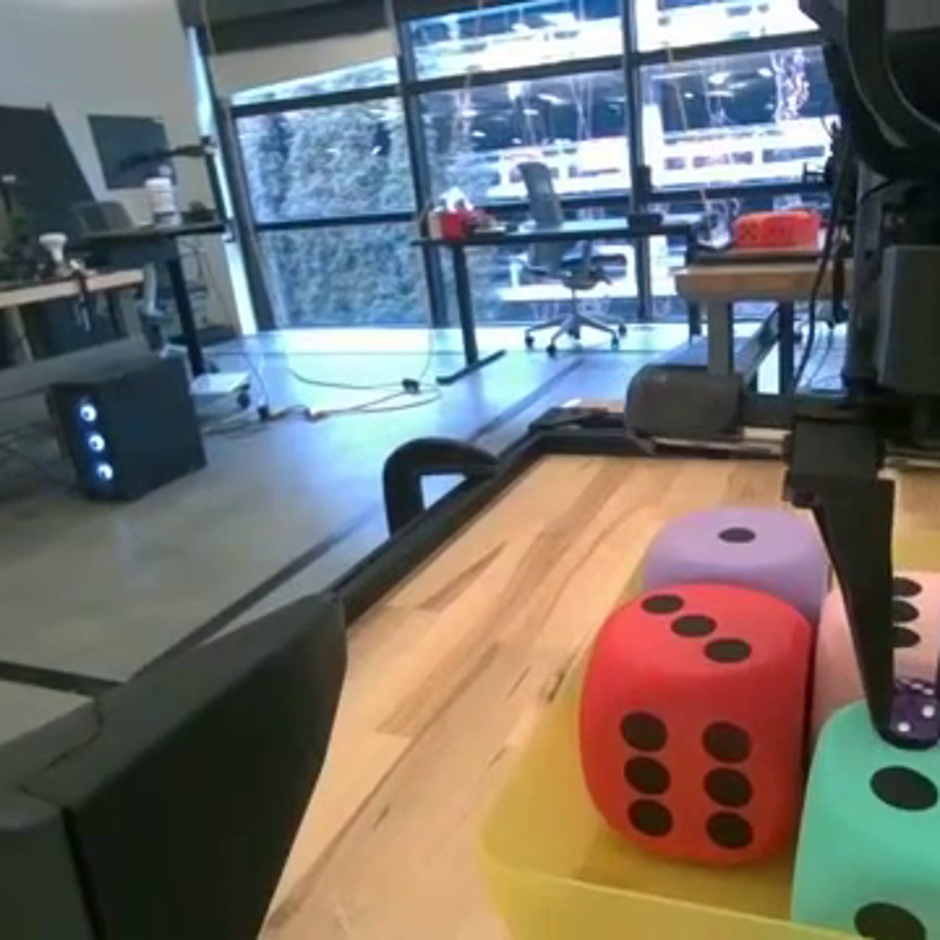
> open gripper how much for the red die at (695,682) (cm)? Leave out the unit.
7.7
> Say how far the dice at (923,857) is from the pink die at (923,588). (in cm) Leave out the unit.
14.2
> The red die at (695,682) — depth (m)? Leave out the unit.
0.287
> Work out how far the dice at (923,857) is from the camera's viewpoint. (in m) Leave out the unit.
0.205
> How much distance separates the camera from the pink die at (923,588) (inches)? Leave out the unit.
12.9
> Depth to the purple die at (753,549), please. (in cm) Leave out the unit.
37.7
